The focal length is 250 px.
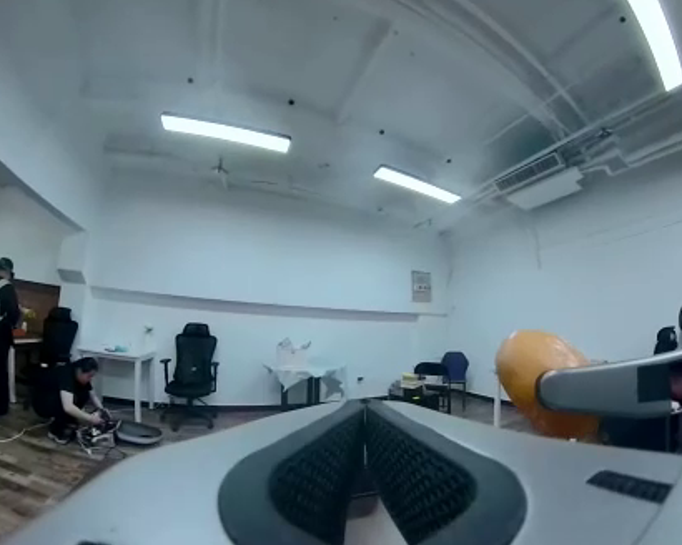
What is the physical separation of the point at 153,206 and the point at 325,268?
2717 millimetres

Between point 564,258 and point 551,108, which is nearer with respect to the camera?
point 551,108

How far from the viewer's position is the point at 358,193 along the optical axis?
13.370 ft

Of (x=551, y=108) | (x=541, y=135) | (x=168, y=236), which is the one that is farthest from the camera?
(x=168, y=236)

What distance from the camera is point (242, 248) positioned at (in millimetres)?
3556

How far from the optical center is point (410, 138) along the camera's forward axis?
295.1 centimetres

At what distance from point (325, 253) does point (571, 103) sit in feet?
12.625

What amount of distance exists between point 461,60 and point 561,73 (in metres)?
1.159

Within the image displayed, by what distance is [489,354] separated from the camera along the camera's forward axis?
12.030ft

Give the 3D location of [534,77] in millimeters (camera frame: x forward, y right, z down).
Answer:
(1731, 1907, -2006)

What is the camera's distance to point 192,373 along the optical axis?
280.6cm

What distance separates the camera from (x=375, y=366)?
13.170 ft

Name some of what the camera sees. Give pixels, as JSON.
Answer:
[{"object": "food", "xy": [536, 378]}]

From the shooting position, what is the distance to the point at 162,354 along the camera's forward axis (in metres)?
2.935

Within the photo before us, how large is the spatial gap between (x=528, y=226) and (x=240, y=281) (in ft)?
14.656

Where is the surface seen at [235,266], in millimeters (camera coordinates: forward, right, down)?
(3482, -1505, -83)

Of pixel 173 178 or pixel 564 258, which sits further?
pixel 173 178

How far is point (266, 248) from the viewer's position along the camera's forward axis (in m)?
3.687
